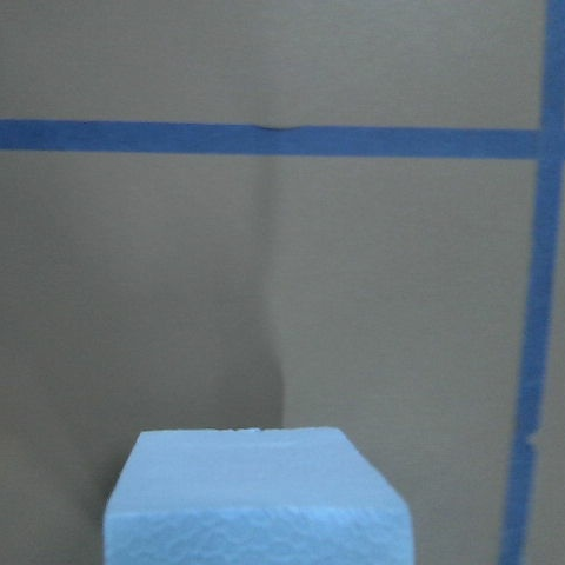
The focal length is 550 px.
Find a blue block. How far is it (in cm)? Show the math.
Location: (204, 497)
Opposite edges: (111, 496), (399, 496)
Size in the image = 399 - 111 = 288 px
True size ≈ 6.0 cm
Depth = focal length · true size / size in the image = 550 · 6.0 / 288 = 11.5 cm
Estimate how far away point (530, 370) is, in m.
0.191
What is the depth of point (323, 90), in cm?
17.9
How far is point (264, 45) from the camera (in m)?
0.176
